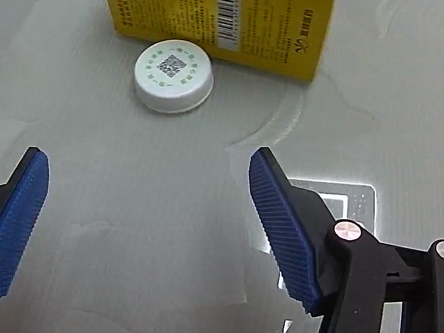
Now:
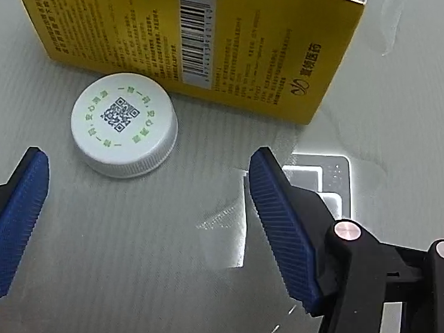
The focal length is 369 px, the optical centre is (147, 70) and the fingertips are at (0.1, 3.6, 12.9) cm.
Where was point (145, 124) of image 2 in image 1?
[190, 72]
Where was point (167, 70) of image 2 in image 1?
[207, 36]
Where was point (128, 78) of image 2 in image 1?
[178, 43]
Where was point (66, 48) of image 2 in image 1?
[131, 21]
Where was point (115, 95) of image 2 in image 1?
[168, 53]
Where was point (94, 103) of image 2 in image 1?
[153, 58]
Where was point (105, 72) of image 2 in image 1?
[159, 39]
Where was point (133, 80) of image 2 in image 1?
[182, 44]
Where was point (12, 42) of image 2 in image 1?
[79, 23]
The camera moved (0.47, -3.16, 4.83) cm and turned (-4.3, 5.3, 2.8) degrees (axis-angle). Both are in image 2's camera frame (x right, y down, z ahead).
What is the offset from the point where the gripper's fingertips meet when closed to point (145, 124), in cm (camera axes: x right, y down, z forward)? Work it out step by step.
Same point in image 1: (190, 72)
Lens distortion: small
Without the rotation = (190, 72) rotated by (4.3, -5.3, -2.8) degrees = (155, 43)
Parallax in y = 43 - 124 = -81 px
Pixels from centre = 43 - 70 = -27 px
Depth = (focal length * move down - pixels from centre * move ahead) / parallax = (369 * (-3.16) - (-27) * 4.83) / (-81) = (-1166.04 - (-130.41)) / (-81) = -1035.63 / (-81) = 12.8 cm
Right of the camera = (x - centre x) * depth / focal length = (145 - 147) * 12.8 / 369 = -0.1 cm
Down from the camera = (y - centre y) * depth / focal length = (124 - 70) * 12.8 / 369 = 1.9 cm
Offset = (right, down, depth) - fingertips = (-0.1, 1.9, 12.8) - (0.1, 3.6, 12.9) = (-0.2, -1.7, -0.1) cm
Would the fingertips close on that exact spot? maybe
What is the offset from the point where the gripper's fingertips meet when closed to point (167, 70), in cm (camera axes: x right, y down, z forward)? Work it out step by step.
Same point in image 1: (207, 36)
Lens distortion: small
Without the rotation = (207, 36) rotated by (4.3, -5.3, -2.8) degrees = (170, 6)
Parallax in y = 6 - 70 = -64 px
Pixels from centre = 6 - 70 = -64 px
Depth = (focal length * move down - pixels from centre * move ahead) / parallax = (369 * (-3.16) - (-64) * 4.83) / (-64) = (-1166.04 - (-309.12)) / (-64) = -856.92 / (-64) = 13.4 cm
Right of the camera = (x - centre x) * depth / focal length = (167 - 147) * 13.4 / 369 = 0.7 cm
Down from the camera = (y - centre y) * depth / focal length = (70 - 70) * 13.4 / 369 = 0.0 cm
Offset = (right, down, depth) - fingertips = (0.7, 0.0, 13.4) - (0.1, 3.6, 12.9) = (0.6, -3.6, 0.5) cm
Would the fingertips close on that exact spot? no
